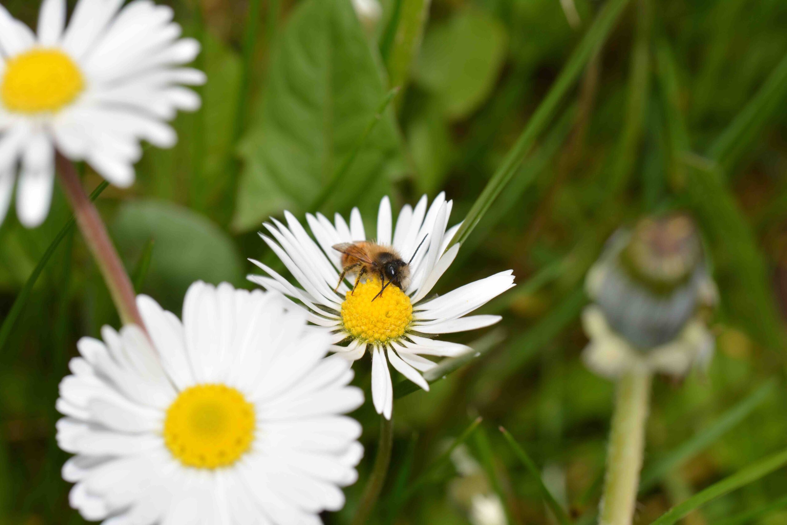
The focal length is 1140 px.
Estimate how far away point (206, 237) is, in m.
0.133
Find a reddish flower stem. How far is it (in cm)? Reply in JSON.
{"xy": [99, 244], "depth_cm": 9.2}
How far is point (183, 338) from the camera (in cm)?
9.5
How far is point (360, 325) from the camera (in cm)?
10.3
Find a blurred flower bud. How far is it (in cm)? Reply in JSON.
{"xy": [650, 300], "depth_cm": 12.2}
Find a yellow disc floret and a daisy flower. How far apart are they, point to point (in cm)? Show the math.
Yellow disc floret: at (209, 426), depth ~ 9.1 cm
Daisy flower: at (395, 306), depth ~ 10.4 cm
Gap across the image ~ 1.7 cm
Depth gap = 10.4 - 9.1 = 1.3 cm
Distance = sqrt(gap across the image**2 + depth gap**2) = sqrt(1.7**2 + 1.3**2) = 2.1 cm
